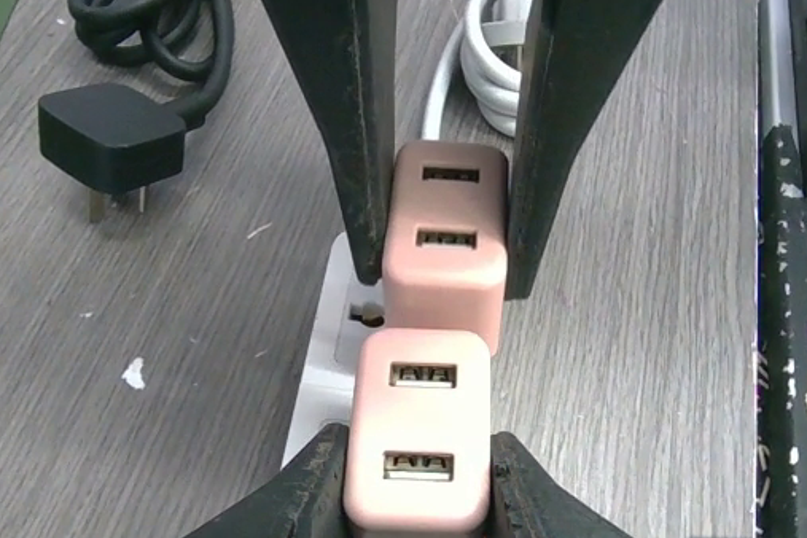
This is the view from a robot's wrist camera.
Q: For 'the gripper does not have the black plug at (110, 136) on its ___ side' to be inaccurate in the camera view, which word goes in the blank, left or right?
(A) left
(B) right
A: A
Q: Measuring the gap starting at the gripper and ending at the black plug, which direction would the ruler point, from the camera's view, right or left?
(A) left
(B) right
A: A
